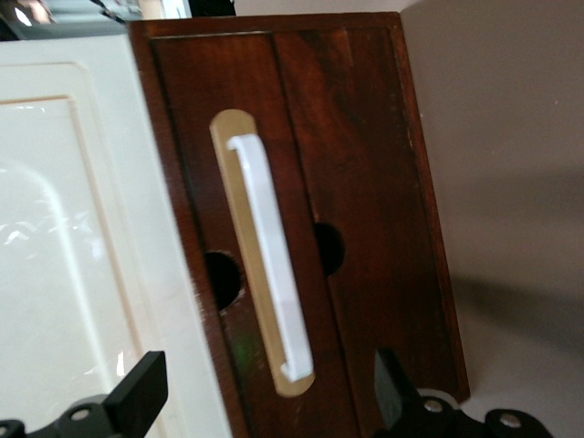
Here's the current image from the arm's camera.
Prompt: Where's the white handle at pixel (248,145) relative to you, gripper frame, all three ways?
Response: Move 1.5 cm left, 9.0 cm up and 6.6 cm forward.

